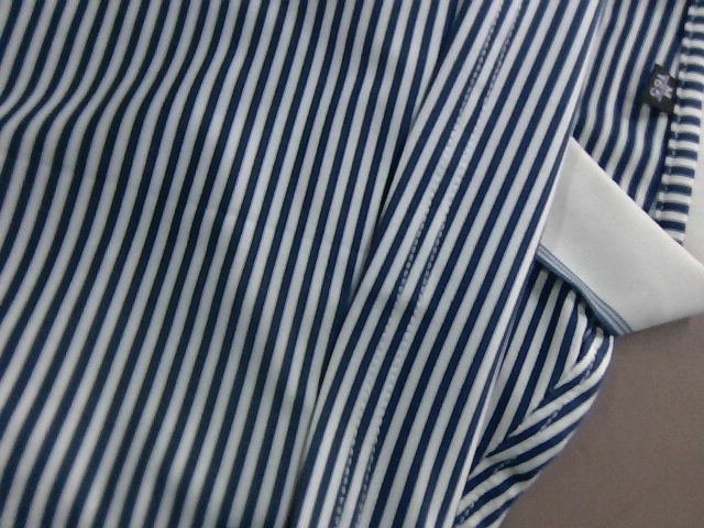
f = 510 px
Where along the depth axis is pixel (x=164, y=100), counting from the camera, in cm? Maybe 15.5 centimetres.
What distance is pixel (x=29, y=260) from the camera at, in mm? Estimated at 144 millimetres.
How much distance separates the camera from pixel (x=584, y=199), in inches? About 6.8 inches from the camera.
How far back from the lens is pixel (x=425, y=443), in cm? The camera is 14.9 centimetres from pixel (x=425, y=443).
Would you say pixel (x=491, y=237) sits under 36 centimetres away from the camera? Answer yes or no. yes
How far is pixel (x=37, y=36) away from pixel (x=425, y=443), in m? ~0.170 metres
